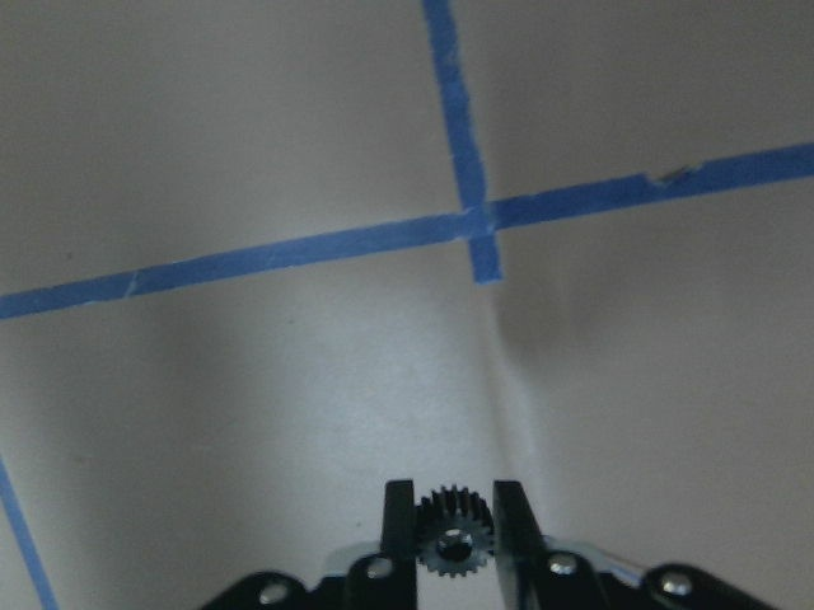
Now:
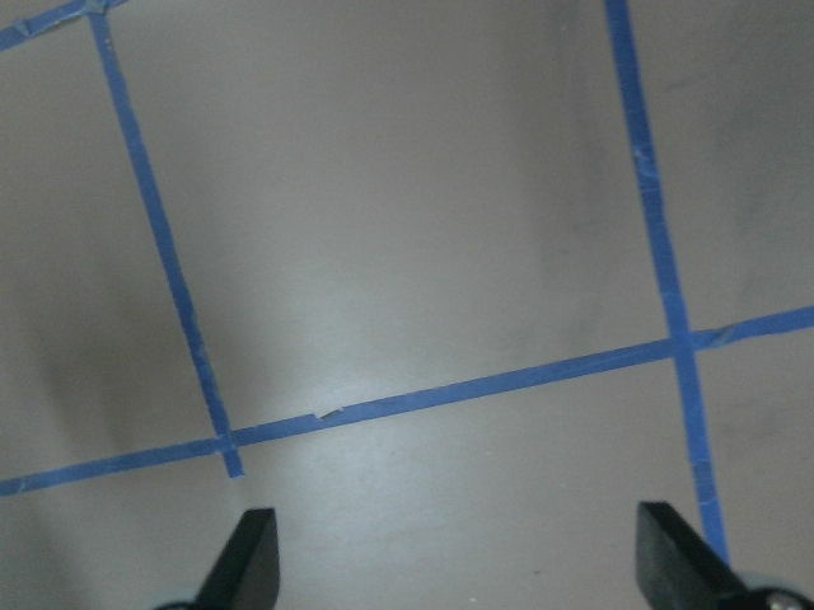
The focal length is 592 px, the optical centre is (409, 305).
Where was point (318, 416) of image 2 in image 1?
[653, 177]
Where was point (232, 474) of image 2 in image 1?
[480, 277]
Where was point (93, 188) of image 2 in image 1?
out of view
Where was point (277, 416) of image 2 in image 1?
[578, 177]
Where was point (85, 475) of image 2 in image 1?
[234, 273]
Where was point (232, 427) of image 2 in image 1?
[491, 196]
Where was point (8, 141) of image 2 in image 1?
out of view
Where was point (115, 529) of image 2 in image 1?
[272, 361]
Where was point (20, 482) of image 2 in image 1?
[130, 280]
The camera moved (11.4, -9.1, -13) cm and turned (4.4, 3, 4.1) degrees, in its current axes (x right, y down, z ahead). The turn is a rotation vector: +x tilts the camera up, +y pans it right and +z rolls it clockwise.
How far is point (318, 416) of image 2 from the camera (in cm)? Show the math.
In image 1: (653, 177)
Lens distortion: small
Without the rotation = (653, 177) rotated by (-4.4, -3, -4.1) degrees = (607, 211)
Shift in x = 607 − 318 = 289 px
Pixels from centre = 607 − 409 = 198 px
Depth = (focal length × move right − pixels from centre × move ahead) ÷ shift = (592 × 11.4 − 198 × (-13)) ÷ 289 = (6748.8 − (-2574)) ÷ 289 = 9322.8 ÷ 289 = 32.3 cm
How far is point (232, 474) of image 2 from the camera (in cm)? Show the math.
In image 1: (480, 277)
Lens distortion: small
Without the rotation = (480, 277) rotated by (-4.4, -3, -4.1) degrees = (448, 319)
Shift in x = 448 − 232 = 216 px
Pixels from centre = 448 − 409 = 39 px
Depth = (focal length × move right − pixels from centre × move ahead) ÷ shift = (592 × 11.4 − 39 × (-13)) ÷ 216 = (6748.8 − (-507)) ÷ 216 = 7255.8 ÷ 216 = 33.6 cm
